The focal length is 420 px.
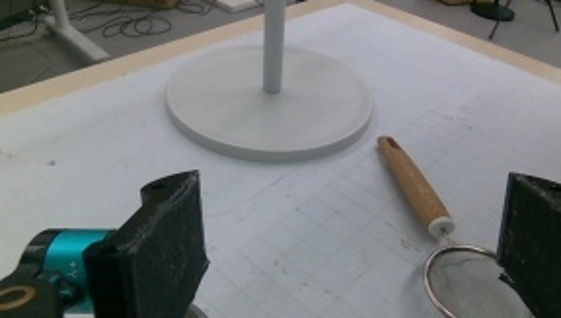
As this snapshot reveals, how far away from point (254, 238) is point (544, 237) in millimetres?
234

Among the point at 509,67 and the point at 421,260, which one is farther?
the point at 509,67

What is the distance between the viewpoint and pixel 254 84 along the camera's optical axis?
44.4 cm

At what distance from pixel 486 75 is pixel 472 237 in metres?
0.296

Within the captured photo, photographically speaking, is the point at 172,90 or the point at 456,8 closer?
the point at 172,90

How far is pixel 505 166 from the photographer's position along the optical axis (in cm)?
38.1

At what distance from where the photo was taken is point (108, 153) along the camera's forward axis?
36.4 centimetres

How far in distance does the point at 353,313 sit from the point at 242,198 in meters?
0.124

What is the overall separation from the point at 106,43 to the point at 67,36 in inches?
6.10

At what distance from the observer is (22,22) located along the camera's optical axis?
1967 millimetres

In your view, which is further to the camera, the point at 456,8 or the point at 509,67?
the point at 456,8

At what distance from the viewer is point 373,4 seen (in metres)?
0.730

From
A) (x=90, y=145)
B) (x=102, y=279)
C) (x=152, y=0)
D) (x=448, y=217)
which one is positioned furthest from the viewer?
(x=152, y=0)

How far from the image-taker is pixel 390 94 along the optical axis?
0.469 m

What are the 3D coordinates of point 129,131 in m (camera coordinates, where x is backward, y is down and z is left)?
(-0.388, -0.024, 0.134)

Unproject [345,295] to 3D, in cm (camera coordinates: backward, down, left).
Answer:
(-26.6, 8.8, -4.2)

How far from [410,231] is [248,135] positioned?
160 millimetres

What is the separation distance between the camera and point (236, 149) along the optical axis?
364mm

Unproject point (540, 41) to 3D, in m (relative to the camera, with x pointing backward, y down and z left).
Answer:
(-2.258, -0.648, -1.438)

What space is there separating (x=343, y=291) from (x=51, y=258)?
22.0 cm

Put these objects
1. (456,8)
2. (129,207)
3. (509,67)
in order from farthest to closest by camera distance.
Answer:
1. (456,8)
2. (509,67)
3. (129,207)

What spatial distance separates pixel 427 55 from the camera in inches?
21.97

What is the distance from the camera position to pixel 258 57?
1.603 feet
